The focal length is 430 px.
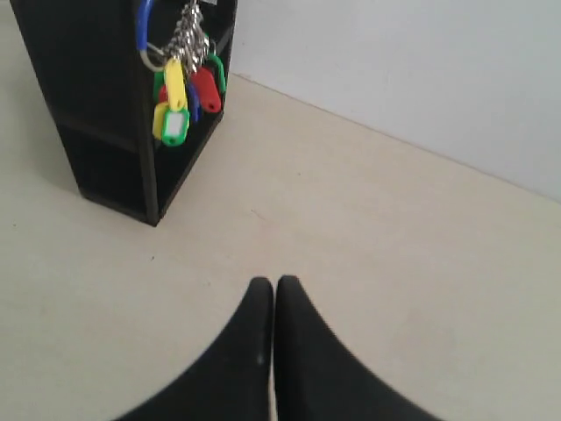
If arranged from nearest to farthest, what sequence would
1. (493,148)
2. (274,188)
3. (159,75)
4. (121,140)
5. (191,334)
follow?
1. (159,75)
2. (121,140)
3. (191,334)
4. (274,188)
5. (493,148)

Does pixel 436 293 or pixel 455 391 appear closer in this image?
pixel 455 391

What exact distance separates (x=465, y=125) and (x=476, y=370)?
13.47 inches

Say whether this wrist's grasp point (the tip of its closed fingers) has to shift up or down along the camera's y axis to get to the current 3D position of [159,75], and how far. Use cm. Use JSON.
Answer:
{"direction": "up", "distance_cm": 13.3}

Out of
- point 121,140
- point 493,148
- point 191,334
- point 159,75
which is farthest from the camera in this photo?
point 493,148

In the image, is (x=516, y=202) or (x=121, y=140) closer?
(x=121, y=140)

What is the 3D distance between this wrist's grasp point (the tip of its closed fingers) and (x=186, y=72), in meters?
0.293

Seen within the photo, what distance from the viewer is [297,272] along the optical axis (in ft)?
1.846

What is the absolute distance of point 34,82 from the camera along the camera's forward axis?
0.655m

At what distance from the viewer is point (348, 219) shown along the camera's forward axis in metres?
0.621

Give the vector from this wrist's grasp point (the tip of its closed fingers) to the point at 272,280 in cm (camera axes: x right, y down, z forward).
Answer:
(-0.9, 8.1, 43.2)

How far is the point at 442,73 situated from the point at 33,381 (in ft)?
2.015

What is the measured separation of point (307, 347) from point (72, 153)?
54.7 centimetres

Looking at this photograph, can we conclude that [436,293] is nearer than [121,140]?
No

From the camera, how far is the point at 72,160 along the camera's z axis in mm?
559

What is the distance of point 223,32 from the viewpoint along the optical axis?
51.6 cm

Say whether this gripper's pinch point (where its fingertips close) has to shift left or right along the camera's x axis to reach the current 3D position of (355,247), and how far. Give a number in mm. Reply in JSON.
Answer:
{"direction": "right", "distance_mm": 106}

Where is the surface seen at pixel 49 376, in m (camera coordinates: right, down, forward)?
(-0.238, 0.191, 0.451)

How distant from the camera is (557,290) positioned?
0.618 m

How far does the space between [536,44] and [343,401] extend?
1.924ft

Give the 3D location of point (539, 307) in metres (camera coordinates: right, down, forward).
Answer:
(0.357, 0.158, 0.598)

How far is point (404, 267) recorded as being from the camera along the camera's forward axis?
59.5 cm

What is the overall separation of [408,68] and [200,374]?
608 mm

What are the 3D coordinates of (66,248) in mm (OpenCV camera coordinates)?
(-258, 68, 527)

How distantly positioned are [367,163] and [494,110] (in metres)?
0.192

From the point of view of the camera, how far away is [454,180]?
0.699 meters

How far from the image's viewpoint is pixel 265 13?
0.622 m
